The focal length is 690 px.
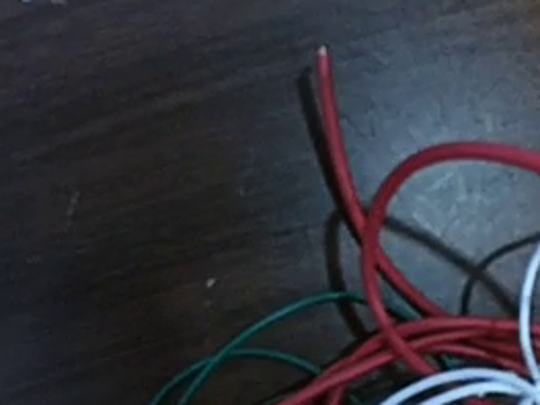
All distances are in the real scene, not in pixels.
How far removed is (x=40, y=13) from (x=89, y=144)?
0.039m

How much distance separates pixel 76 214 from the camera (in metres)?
0.169

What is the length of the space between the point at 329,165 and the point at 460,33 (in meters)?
0.049

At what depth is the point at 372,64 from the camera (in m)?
0.170

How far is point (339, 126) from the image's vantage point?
166mm

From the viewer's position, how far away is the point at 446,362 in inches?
6.26

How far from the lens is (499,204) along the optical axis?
0.165 meters

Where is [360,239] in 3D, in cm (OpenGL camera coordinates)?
(2.1, -0.9, -16.2)

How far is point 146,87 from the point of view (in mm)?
171

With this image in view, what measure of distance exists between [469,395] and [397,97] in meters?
0.074

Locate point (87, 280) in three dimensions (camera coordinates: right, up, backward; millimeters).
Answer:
(-45, -19, -167)

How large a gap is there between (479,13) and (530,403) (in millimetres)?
100

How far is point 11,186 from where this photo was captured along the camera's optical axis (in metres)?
0.170

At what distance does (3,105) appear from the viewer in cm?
17.2

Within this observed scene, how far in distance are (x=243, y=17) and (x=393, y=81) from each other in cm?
4.1

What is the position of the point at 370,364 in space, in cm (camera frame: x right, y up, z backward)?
(2.2, -3.7, -15.4)

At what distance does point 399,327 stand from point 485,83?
66 mm

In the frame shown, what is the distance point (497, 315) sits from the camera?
0.533ft
